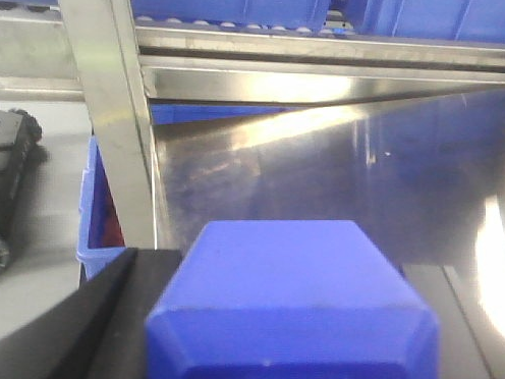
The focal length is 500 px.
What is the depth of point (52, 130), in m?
1.797
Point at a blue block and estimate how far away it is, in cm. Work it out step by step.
Pixel: (286, 327)
Opposite edges: (148, 336), (437, 336)
Apparent size = 437 - 148 = 289 px
Physical size: about 4.2 cm
Distance = focal length * physical size / apparent size = 500 * 4.2 / 289 = 7.3 cm
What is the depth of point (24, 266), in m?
1.332
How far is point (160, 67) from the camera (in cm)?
55.4
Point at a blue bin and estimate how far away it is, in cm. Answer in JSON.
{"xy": [495, 3], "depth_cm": 68.9}
